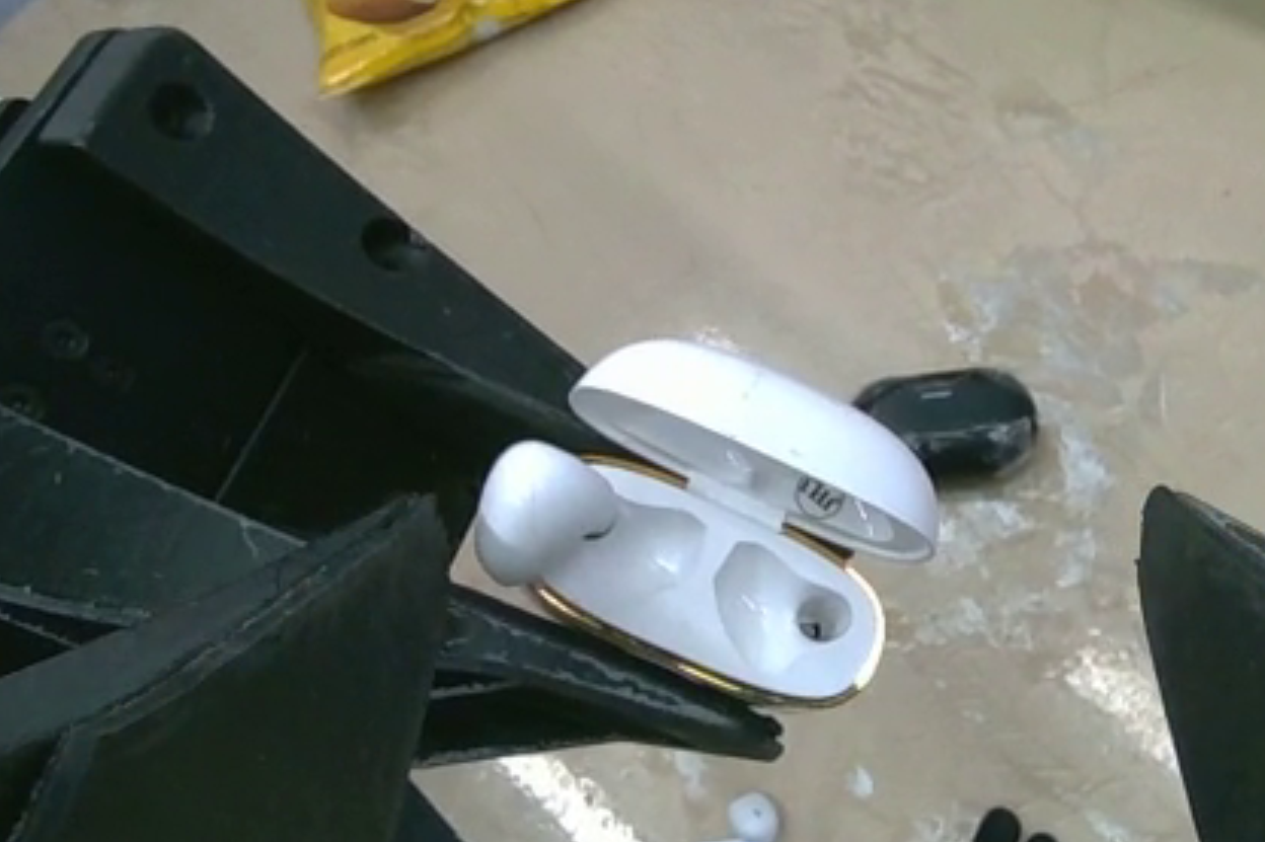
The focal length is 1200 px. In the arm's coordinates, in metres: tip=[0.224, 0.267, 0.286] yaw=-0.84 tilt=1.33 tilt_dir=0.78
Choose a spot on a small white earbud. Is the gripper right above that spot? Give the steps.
Small white earbud: at (548, 506)
Spot straight below the gripper: (814, 560)
Offset right in the picture ≈ -0.028 m
Offset up in the picture ≈ 0.001 m
Picture right, in the arm's axes = (cos(yaw), sin(yaw)) = (cos(-0.84), sin(-0.84)) = (0.667, -0.745)
Picture up, in the arm's axes = (-sin(yaw), cos(yaw)) = (0.745, 0.667)
Move = offset right * picture right + offset up * picture up = -0.028 * (0.667, -0.745) + 0.001 * (0.745, 0.667) = (-0.018, 0.022) m
Target = tip + move = (0.224, 0.267) + (-0.018, 0.022) = (0.206, 0.289) m
Length of the move = sqrt((-0.018)^2 + 0.022^2) = 0.028 m
Lined up (within 0.02 m)? 0.028 >= 0.02, so no
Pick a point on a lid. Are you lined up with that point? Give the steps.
Lid: at (697, 408)
Spot straight below the gripper: (814, 560)
Offset right in the picture ≈ -0.011 m
Offset up in the picture ≈ 0.014 m
Picture right, in the arm's axes = (cos(yaw), sin(yaw)) = (cos(-0.84), sin(-0.84)) = (0.667, -0.745)
Picture up, in the arm's axes = (-sin(yaw), cos(yaw)) = (0.745, 0.667)
Move = offset right * picture right + offset up * picture up = -0.011 * (0.667, -0.745) + 0.014 * (0.745, 0.667) = (0.003, 0.018) m
Target = tip + move = (0.224, 0.267) + (0.003, 0.018) = (0.227, 0.285) m
Length of the move = sqrt(0.003^2 + 0.018^2) = 0.018 m
Lined up (within 0.02 m)? 0.018 < 0.02, so yes
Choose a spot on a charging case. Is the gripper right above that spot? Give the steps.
Charging case: at (764, 478)
Spot straight below the gripper: (814, 560)
Offset right in the picture ≈ -0.005 m
Offset up in the picture ≈ 0.008 m
Picture right, in the arm's axes = (cos(yaw), sin(yaw)) = (cos(-0.84), sin(-0.84)) = (0.667, -0.745)
Picture up, in the arm's axes = (-sin(yaw), cos(yaw)) = (0.745, 0.667)
Move = offset right * picture right + offset up * picture up = -0.005 * (0.667, -0.745) + 0.008 * (0.745, 0.667) = (0.003, 0.009) m
Target = tip + move = (0.224, 0.267) + (0.003, 0.009) = (0.227, 0.276) m
Length of the move = sqrt(0.003^2 + 0.009^2) = 0.009 m
Lined up (within 0.02 m)? 0.009 < 0.02, so yes
